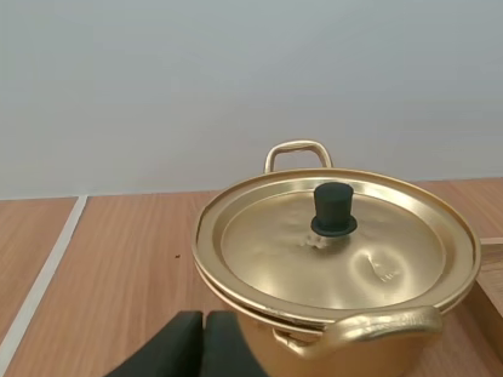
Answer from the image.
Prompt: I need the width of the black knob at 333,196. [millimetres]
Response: around 21 mm

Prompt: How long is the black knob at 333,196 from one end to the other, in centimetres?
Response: around 3.1 cm

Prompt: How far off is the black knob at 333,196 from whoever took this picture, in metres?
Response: around 0.269 m

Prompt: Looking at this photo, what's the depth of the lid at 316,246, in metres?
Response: around 0.267 m

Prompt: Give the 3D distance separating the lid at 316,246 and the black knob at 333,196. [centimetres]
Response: around 3.0 cm

